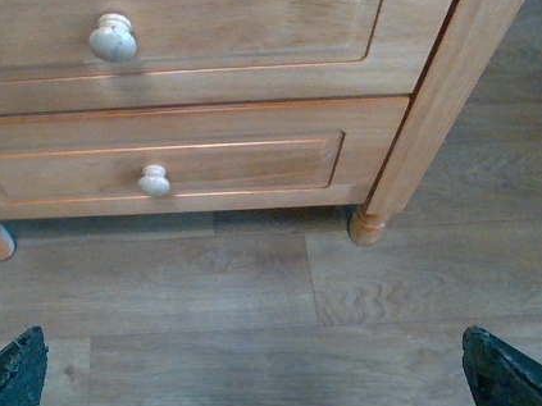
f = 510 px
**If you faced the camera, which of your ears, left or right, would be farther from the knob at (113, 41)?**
Left

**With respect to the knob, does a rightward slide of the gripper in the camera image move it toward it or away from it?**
Away from it

